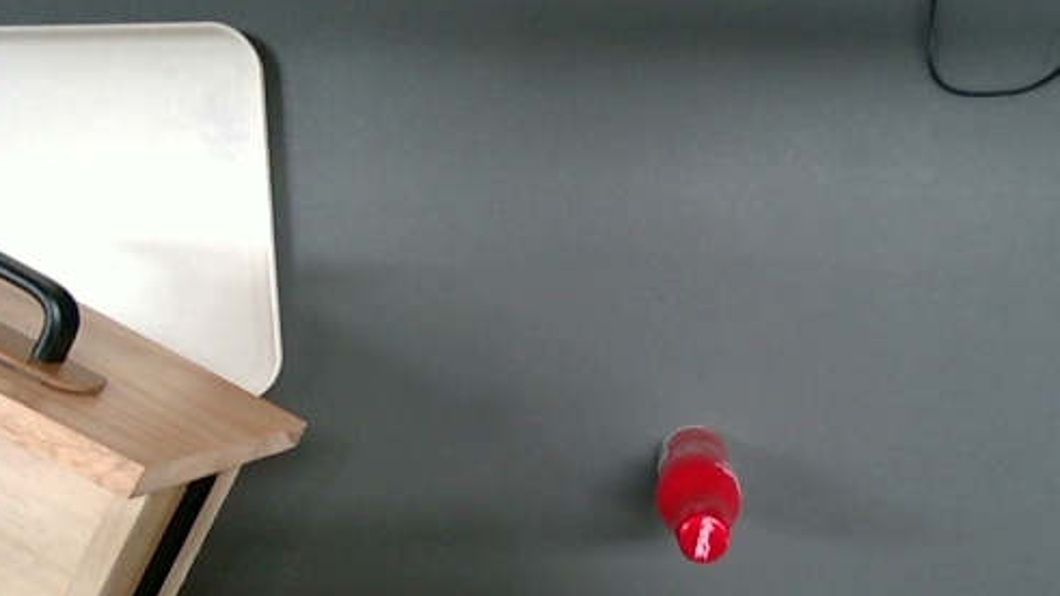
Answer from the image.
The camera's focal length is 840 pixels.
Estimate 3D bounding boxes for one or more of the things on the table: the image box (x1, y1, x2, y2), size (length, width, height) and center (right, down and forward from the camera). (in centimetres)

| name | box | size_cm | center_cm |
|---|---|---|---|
| red bottle | [656, 428, 743, 564] | [4.8, 4.0, 18.9] | [10.4, 11.2, 50.8] |

